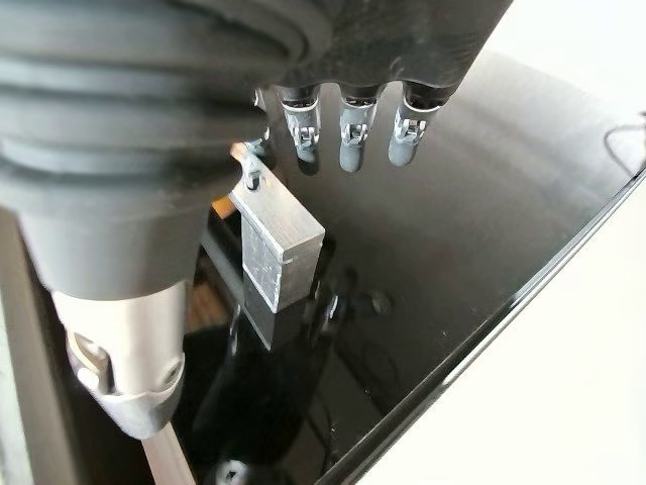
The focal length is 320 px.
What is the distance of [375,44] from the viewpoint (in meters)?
0.077

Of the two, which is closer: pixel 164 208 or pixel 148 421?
pixel 164 208

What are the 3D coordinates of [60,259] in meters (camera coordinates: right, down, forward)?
(-0.056, 0.000, 0.073)

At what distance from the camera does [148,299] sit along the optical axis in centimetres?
8.9

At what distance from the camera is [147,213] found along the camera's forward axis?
0.203ft

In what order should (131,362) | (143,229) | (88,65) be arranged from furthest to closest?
(131,362), (143,229), (88,65)

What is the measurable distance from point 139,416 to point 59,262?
0.247 feet

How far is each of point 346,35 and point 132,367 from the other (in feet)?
0.367

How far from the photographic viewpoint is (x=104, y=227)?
63 mm

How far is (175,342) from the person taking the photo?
10.9 cm

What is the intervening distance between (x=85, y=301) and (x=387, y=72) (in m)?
0.102

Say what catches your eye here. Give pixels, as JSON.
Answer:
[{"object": "dishwasher door", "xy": [454, 203]}]

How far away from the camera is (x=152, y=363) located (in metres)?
0.107

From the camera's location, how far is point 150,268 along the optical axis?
0.080 meters

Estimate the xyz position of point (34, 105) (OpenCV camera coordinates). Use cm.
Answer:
(-4.4, -2.5, 5.2)

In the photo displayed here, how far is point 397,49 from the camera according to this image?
7.9 centimetres

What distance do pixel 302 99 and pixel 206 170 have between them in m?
0.109

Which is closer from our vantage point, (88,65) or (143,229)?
(88,65)
